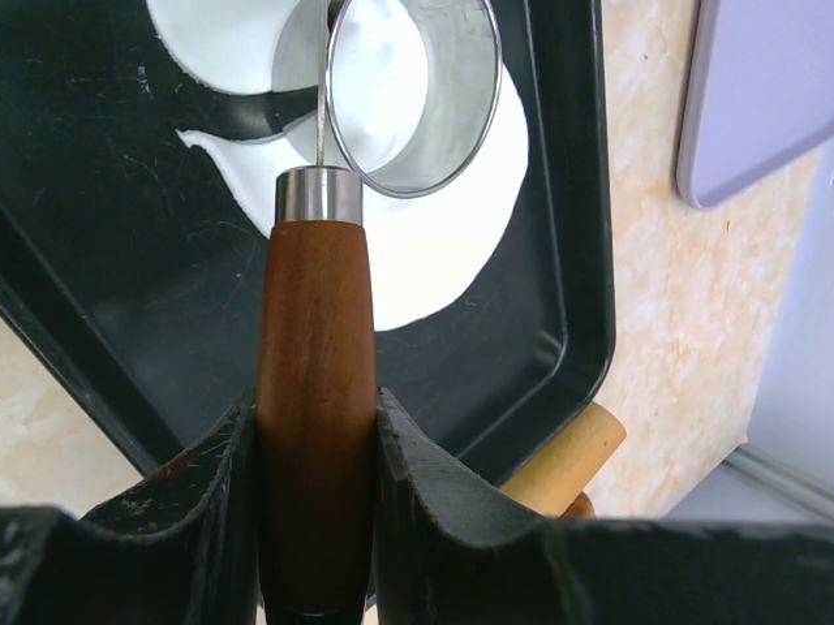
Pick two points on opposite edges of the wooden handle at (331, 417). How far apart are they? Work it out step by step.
True size ≈ 2.4 cm
Endpoints: (257, 417), (375, 417)
Size in the image = 375 − 257 = 118 px
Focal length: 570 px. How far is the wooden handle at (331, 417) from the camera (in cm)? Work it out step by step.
Distance from the camera = focal length × true size ÷ size in the image = 570 × 2.4 ÷ 118 = 11.6 cm
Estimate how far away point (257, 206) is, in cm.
19.5
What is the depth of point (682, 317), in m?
0.422
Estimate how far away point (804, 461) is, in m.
0.596
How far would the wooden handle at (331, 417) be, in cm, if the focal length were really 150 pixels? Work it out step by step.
Distance from the camera = focal length × true size ÷ size in the image = 150 × 2.4 ÷ 118 = 3.1 cm
